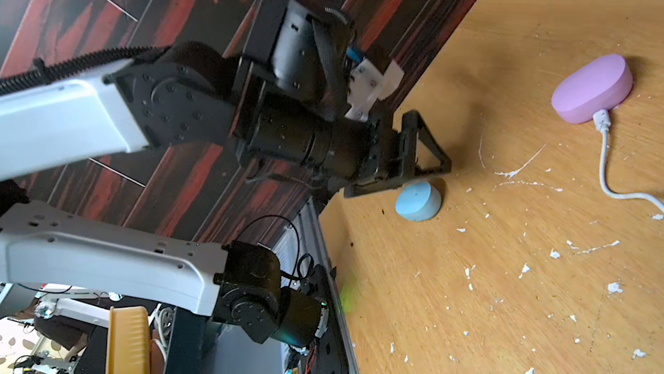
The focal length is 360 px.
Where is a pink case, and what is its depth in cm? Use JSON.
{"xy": [596, 88], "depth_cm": 29.2}
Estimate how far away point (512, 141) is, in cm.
37.5
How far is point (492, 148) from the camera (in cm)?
39.0
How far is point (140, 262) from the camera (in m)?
0.353
